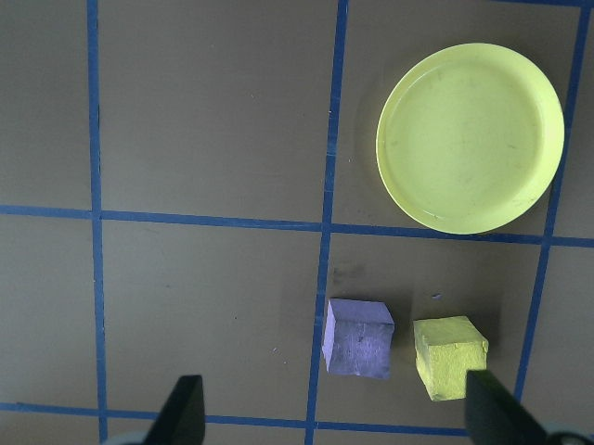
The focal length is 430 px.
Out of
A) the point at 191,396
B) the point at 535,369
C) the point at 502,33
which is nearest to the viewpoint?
the point at 191,396

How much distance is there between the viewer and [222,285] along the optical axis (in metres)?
0.47

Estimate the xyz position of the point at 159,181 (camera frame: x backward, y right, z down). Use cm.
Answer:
(-44.7, -14.7, -4.3)

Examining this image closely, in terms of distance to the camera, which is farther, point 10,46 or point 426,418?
point 426,418

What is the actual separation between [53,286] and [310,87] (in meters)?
0.35

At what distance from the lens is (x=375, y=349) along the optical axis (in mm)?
423

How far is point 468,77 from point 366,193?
150 millimetres

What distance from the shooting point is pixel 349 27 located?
16.35 inches

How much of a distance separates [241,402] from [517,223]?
1.208ft

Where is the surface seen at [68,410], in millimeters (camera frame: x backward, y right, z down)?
(-504, -274, 222)

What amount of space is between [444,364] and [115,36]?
0.46 m

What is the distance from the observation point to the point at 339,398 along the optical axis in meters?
0.50

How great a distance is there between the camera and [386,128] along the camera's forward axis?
429mm

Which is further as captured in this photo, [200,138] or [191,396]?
[200,138]

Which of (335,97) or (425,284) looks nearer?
(335,97)

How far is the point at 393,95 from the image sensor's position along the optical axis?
16.43 inches

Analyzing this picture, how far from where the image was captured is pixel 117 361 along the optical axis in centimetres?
49.1

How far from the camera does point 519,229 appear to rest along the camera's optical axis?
457 mm

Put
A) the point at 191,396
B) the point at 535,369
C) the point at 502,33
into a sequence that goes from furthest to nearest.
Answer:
the point at 535,369 → the point at 502,33 → the point at 191,396

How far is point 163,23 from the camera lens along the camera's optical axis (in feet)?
1.36

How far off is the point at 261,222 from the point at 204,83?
0.15m

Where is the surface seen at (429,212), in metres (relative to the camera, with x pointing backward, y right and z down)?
(-0.447, 0.134, -0.010)

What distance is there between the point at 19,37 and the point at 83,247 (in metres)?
0.22
